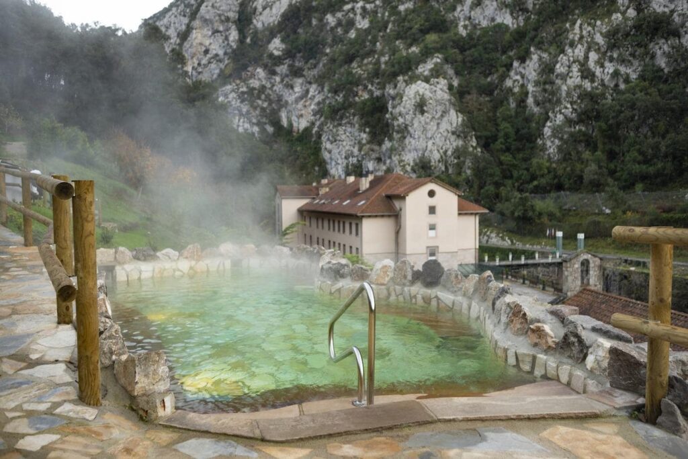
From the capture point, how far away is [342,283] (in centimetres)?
1212

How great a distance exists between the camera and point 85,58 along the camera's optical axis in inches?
1677

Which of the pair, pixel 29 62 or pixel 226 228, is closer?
pixel 226 228

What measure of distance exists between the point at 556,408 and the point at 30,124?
34.6 m

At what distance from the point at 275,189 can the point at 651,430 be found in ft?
137

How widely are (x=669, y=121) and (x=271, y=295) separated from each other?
50.3m

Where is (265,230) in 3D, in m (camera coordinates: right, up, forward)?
(-4.77, -0.08, 31.11)

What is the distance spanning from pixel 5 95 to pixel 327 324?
130 feet

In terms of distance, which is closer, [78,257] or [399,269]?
[78,257]

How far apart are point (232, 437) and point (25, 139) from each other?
3282 centimetres

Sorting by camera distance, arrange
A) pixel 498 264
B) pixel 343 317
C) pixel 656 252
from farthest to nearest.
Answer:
pixel 498 264
pixel 343 317
pixel 656 252

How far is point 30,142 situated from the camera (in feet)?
85.0

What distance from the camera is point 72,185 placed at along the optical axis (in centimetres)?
294

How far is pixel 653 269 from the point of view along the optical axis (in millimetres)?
3299

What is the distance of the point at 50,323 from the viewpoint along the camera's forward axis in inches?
174

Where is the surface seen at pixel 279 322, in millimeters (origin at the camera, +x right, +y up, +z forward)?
(-1167, -1669, 9195)

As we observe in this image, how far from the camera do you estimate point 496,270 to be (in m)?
27.3

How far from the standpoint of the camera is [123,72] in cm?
4475

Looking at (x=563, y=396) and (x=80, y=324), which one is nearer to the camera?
(x=80, y=324)

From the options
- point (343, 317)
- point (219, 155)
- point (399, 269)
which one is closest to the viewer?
point (343, 317)

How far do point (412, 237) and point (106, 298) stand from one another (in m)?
19.5

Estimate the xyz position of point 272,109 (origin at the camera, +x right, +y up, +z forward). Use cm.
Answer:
(-1118, 1879, 7981)

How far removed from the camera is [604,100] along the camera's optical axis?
171ft
